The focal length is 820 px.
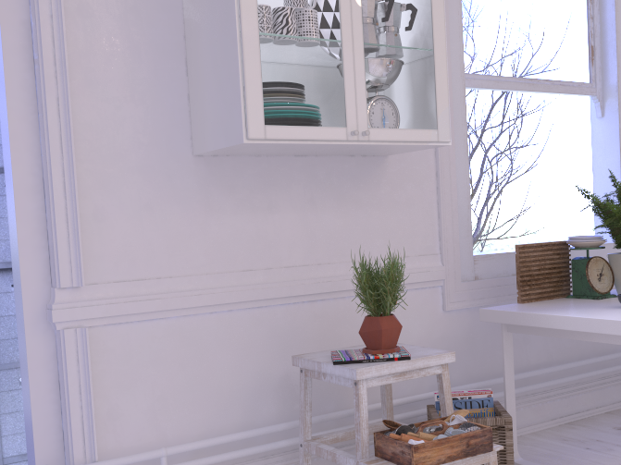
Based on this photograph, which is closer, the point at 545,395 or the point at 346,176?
the point at 346,176

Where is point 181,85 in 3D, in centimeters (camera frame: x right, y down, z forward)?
(-43, -49, 283)

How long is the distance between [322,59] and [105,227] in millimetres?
878

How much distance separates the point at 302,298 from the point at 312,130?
0.70 metres

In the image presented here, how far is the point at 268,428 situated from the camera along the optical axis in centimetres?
289

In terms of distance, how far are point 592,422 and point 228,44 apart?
238 cm

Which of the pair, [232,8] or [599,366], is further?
[599,366]

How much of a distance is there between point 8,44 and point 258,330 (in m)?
1.22

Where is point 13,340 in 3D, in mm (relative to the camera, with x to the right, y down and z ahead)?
(-2021, 743, 5743)

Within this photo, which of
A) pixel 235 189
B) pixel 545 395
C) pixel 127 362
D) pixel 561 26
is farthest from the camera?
pixel 561 26

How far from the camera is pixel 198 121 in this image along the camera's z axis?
110 inches

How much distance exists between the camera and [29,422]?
2637 mm

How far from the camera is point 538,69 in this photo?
3.92m

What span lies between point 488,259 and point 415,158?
60cm

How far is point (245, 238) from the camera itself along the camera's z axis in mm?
2936

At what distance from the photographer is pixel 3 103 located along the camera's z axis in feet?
8.62

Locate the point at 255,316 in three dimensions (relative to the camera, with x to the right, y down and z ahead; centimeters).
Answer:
(-19, 30, 295)

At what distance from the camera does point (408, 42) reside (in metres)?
2.83

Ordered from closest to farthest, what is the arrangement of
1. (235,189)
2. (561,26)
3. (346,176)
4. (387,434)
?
(387,434)
(235,189)
(346,176)
(561,26)

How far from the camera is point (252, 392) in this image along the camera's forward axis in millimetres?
2935

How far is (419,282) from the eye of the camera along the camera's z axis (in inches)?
130

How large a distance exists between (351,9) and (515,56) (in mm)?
1410
